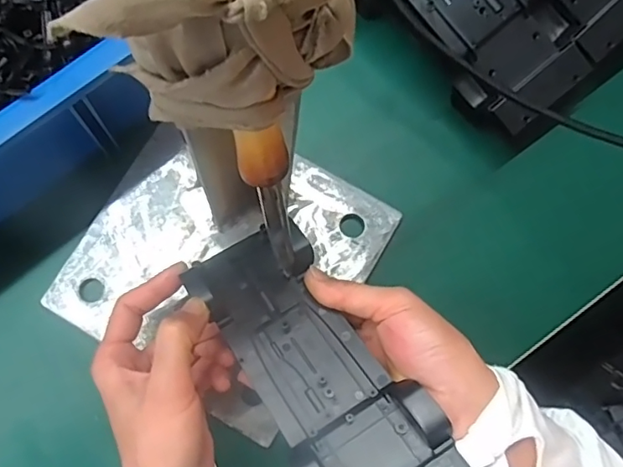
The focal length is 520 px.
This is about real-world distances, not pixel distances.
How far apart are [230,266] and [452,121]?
0.212m

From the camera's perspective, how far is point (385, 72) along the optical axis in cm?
43.2

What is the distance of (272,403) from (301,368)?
26 mm

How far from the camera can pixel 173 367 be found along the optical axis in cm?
27.0

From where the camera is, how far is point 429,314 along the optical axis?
0.297m

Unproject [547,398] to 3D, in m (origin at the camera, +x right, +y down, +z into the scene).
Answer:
(0.324, 0.233, 0.767)

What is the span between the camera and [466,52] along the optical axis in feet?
1.258

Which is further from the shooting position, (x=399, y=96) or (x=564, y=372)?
(x=564, y=372)

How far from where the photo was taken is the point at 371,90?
1.407ft

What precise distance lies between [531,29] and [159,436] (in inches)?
14.36

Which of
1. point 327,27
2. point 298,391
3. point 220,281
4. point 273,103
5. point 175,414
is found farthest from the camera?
point 220,281

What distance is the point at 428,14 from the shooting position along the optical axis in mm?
384

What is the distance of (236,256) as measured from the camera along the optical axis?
339mm

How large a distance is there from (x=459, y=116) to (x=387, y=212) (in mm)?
96

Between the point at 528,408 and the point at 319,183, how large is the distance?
8.06 inches

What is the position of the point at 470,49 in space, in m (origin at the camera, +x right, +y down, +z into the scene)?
(0.107, -0.125, 0.384)

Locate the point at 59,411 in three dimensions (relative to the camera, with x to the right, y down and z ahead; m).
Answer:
(-0.187, 0.132, 0.364)

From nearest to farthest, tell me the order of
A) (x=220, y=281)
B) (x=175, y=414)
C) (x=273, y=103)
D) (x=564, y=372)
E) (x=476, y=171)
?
(x=273, y=103) < (x=175, y=414) < (x=220, y=281) < (x=476, y=171) < (x=564, y=372)

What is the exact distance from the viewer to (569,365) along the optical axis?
0.784 meters

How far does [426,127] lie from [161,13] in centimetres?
31.6

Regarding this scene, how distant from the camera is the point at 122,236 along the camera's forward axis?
0.381 metres
